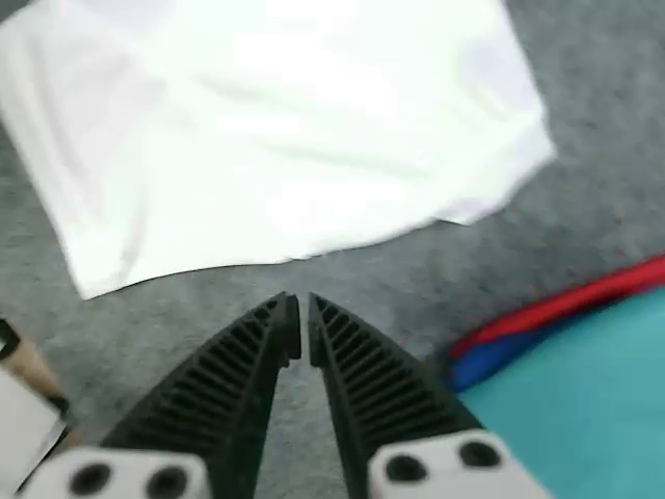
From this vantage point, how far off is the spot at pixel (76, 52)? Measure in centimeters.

19.0 cm

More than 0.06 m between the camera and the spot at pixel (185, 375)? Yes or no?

yes

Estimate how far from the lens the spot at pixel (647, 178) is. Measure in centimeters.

23.1 cm

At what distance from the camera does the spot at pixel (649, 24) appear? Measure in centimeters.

20.3 cm

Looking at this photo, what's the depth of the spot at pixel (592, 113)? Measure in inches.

8.5 in

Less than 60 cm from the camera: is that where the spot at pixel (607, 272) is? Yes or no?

yes

